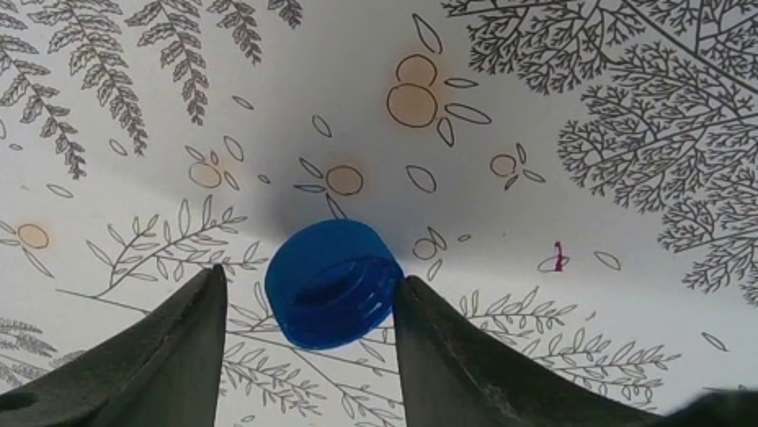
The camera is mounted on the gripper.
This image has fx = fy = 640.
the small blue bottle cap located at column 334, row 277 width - 3.0 cm
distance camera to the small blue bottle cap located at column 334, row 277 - 14.8 cm
